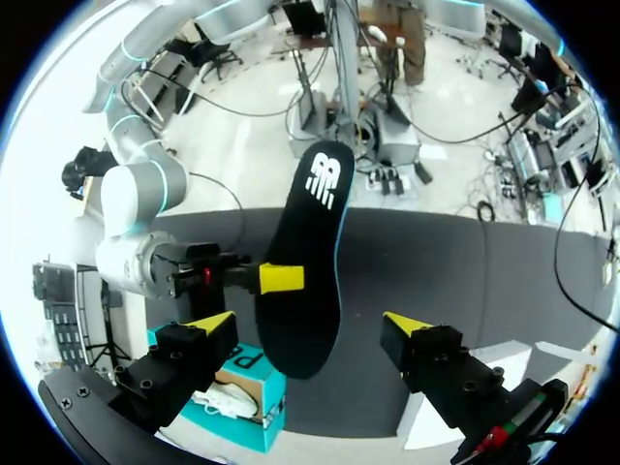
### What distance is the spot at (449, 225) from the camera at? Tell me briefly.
Around 18.1 inches.

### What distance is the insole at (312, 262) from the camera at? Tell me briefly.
Around 7.6 inches.

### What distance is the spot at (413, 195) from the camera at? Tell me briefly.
Around 43.9 inches.

